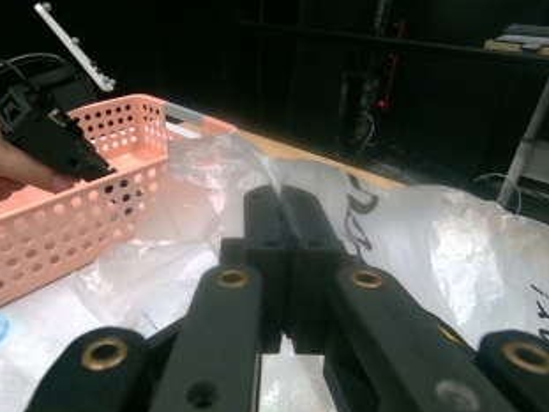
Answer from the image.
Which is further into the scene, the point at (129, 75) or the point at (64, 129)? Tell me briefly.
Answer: The point at (129, 75) is more distant.
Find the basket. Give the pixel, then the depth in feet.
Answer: (52, 234), 1.0 ft
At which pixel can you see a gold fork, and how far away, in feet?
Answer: I can't tell, because I don't see any gold fork.
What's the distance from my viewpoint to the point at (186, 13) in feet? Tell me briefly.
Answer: Maybe 4.7 ft.
